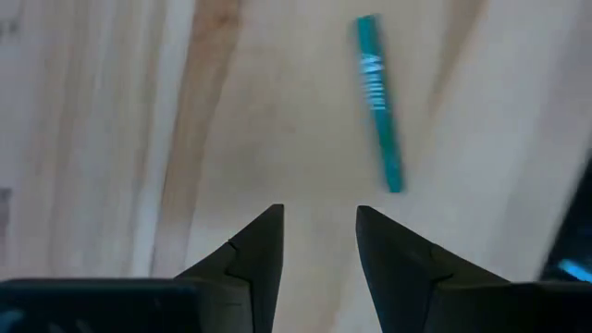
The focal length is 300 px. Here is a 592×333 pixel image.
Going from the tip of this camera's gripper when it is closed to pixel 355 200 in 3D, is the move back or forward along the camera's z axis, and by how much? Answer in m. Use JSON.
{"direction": "forward", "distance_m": 0.028}

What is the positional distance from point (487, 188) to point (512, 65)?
0.213 feet

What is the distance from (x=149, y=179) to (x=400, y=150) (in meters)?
0.11

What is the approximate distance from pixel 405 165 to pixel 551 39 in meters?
0.10

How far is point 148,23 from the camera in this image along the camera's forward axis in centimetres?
9.6

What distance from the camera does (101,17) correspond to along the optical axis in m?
0.09

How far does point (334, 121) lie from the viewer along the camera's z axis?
0.410ft

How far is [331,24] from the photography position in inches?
4.55

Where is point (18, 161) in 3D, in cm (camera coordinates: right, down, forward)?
(-8.8, -0.2, 9.3)

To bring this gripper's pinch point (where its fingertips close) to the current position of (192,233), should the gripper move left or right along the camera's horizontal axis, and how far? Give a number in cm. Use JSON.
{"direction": "left", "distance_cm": 5.1}

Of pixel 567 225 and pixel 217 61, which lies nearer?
pixel 217 61

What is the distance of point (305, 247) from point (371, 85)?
0.250 feet

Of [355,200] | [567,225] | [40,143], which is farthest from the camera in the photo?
[567,225]

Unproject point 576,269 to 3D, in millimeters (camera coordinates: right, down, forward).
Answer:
(183, 66, 194)

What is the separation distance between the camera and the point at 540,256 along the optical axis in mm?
191

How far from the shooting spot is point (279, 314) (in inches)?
5.44

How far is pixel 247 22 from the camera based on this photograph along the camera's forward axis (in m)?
0.11

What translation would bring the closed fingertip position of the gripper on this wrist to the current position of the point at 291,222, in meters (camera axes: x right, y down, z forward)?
(-0.013, 0.004, 0.020)

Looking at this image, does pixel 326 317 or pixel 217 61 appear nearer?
pixel 217 61

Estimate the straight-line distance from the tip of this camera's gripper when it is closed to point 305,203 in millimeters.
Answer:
21

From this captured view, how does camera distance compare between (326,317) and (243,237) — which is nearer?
(243,237)

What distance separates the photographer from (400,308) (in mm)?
73

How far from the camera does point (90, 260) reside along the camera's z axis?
10.6 centimetres

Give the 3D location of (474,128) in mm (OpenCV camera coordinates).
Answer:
(89, -21, 151)

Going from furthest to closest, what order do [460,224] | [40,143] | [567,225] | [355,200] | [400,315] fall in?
[567,225] → [460,224] → [355,200] → [40,143] → [400,315]

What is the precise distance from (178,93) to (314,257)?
0.09 metres

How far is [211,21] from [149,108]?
0.04m
